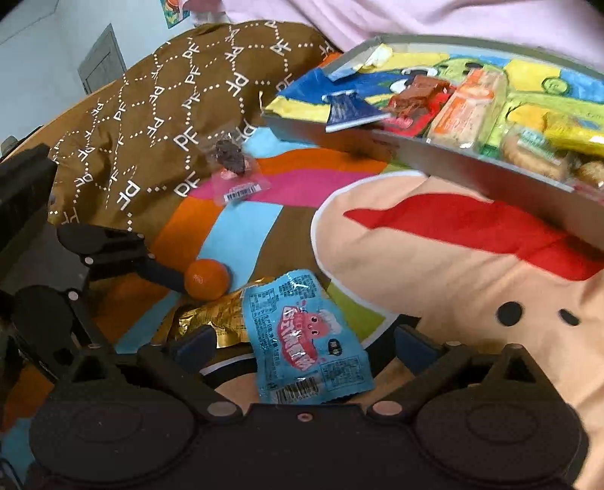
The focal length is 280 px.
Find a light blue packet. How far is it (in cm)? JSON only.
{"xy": [311, 359], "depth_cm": 14.3}
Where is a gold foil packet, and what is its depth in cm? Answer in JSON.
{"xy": [223, 313], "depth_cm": 19.6}
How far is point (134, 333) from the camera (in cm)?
20.9
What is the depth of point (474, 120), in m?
0.15
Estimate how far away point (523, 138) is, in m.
0.13
